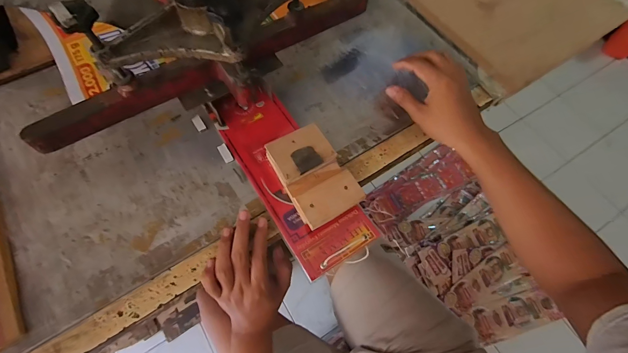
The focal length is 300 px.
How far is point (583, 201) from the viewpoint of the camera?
5.171 feet

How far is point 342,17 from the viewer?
0.475 metres

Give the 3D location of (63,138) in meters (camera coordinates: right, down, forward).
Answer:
(-0.296, -0.045, 0.354)

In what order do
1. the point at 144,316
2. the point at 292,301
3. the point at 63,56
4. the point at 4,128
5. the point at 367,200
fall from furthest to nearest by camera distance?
the point at 367,200, the point at 292,301, the point at 63,56, the point at 4,128, the point at 144,316

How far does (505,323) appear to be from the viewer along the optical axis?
1.180 m

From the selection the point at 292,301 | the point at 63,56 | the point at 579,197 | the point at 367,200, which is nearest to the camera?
the point at 63,56

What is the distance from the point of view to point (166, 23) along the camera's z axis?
0.330m

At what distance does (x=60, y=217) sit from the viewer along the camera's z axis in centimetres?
38.7

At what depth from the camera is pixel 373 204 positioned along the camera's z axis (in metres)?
1.285

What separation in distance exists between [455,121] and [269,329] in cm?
38.5

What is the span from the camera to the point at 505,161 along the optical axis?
1.276 ft

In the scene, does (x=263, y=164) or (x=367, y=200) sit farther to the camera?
(x=367, y=200)

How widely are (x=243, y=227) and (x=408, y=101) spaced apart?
0.286 meters

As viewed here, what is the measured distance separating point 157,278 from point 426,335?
43.0cm

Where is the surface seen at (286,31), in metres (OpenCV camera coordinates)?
(-0.039, -0.205, 0.423)

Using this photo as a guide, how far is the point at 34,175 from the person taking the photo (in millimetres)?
409

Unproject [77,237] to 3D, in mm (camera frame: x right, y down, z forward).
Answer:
(-296, 77, 374)

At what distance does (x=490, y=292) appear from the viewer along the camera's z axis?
1135 millimetres

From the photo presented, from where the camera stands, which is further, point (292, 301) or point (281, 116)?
point (292, 301)

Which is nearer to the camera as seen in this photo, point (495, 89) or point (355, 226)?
point (355, 226)

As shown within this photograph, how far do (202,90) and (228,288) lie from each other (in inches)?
10.52

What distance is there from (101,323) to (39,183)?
8.30 inches

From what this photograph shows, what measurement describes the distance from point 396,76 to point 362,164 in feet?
0.534
